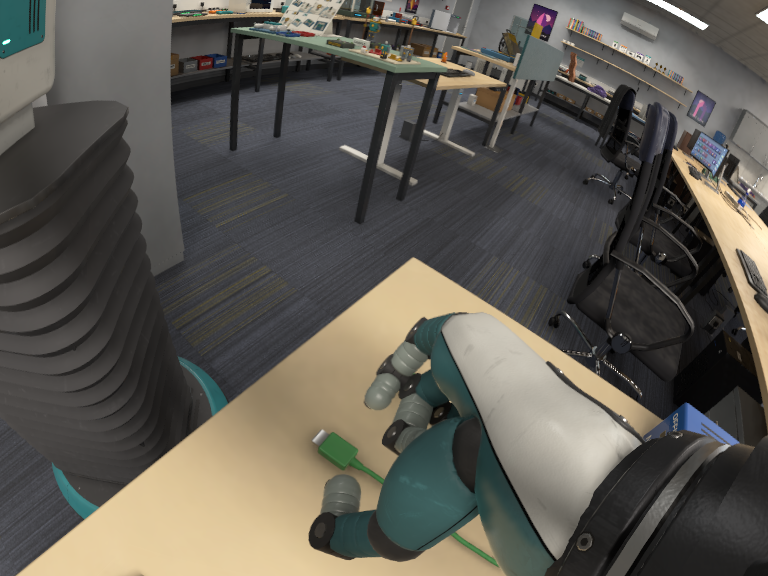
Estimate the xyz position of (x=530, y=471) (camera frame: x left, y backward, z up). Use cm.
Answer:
(-3.1, -6.8, -3.8)

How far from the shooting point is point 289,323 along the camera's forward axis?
1.42m

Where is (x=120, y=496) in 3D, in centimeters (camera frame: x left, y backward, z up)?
(20.9, -21.7, -16.5)

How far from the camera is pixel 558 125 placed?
5581 millimetres

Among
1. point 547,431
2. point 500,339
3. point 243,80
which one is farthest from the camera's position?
point 243,80

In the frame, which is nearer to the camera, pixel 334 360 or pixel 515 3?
pixel 334 360

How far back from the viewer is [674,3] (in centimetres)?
371.4

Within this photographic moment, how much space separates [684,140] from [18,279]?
21.280 ft

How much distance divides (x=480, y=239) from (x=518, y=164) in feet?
5.48

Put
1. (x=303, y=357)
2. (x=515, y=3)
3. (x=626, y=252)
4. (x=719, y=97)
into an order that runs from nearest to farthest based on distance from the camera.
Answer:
(x=303, y=357)
(x=626, y=252)
(x=719, y=97)
(x=515, y=3)

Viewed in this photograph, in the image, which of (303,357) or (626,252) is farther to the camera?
(626,252)

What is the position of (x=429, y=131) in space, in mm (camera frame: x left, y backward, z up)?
(-442, -3444, 1520)

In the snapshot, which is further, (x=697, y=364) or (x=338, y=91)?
(x=338, y=91)

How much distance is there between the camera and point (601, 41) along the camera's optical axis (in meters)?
5.89

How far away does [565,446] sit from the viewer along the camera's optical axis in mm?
67

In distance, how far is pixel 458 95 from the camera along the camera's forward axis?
294.0 cm

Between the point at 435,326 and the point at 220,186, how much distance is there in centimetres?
218.8

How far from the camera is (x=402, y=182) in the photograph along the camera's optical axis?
2.21 meters

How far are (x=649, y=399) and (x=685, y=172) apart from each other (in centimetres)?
229.5

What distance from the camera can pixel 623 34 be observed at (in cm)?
551.7

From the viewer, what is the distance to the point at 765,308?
924mm

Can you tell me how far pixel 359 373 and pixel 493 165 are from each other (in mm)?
3190

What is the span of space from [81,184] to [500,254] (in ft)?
6.73
